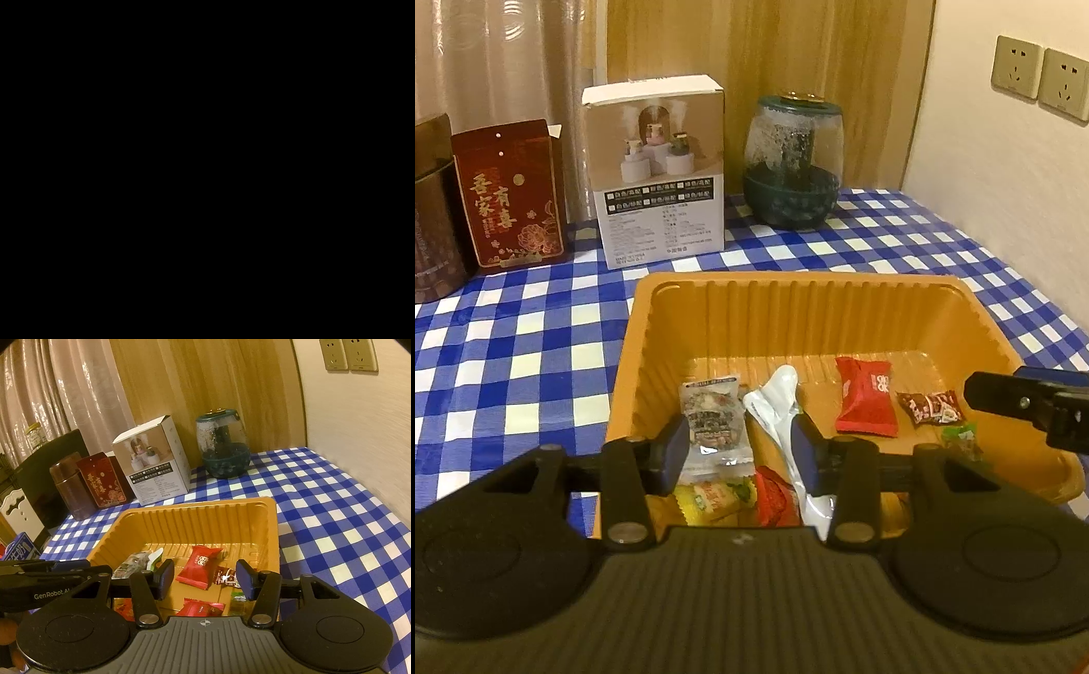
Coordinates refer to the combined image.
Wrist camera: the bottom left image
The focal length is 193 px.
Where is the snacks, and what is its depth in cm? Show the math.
Pixel: (199, 567)
Endpoints: (192, 586), (206, 546)
Size in pixels = sqrt((206 - 192)**2 + (586 - 546)**2) = 42 px
Physical size ~ 6.0 cm
Distance = focal length * physical size / size in pixels = 193 * 6.0 / 42 = 27.6 cm
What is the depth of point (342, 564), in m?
0.209
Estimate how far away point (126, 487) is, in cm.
50.9
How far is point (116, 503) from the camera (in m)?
0.512
